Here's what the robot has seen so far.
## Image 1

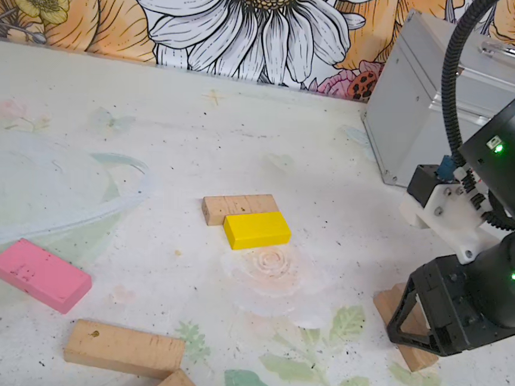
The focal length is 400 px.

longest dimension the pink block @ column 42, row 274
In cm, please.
~6.4 centimeters.
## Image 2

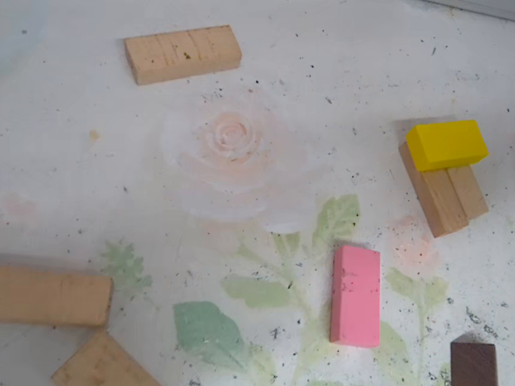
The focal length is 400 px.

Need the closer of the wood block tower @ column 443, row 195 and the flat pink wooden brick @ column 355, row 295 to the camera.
The flat pink wooden brick.
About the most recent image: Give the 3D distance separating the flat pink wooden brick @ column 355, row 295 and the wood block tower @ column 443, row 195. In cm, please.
~11.1 centimeters.
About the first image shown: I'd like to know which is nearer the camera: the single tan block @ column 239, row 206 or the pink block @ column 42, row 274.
The pink block.
